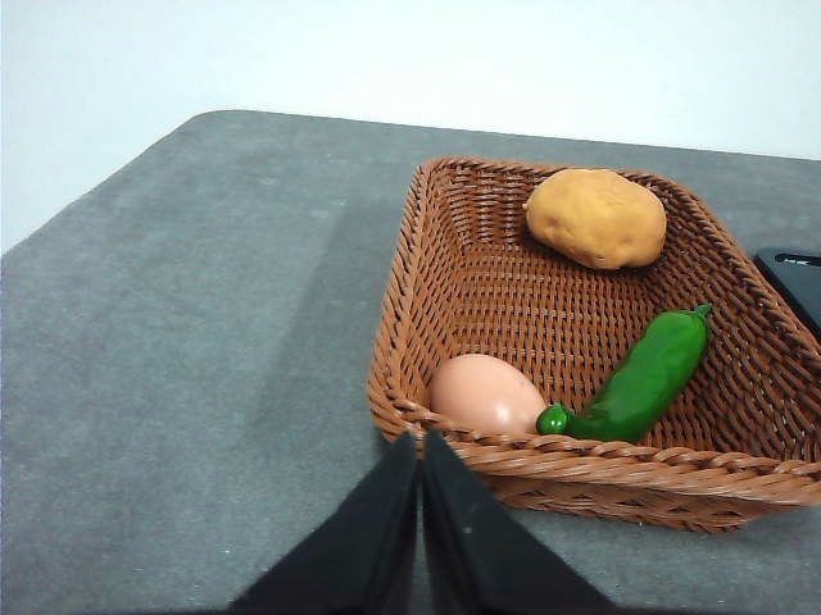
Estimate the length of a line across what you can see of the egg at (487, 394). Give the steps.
Real size: about 5.2 cm
Edge pixels: (433, 376), (540, 412)
Apparent size = sqrt((540 - 433)^2 + (412 - 376)^2) = 113 px
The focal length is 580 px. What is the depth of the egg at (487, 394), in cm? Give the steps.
Depth = focal length * real size / apparent size = 580 * 5.2 / 113 = 26.7 cm
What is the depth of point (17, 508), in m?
0.239
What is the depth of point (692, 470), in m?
0.203
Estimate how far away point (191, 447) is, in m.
0.272
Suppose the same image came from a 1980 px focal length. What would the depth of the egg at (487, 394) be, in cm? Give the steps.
Depth = focal length * real size / apparent size = 1980 * 5.2 / 113 = 91.1 cm
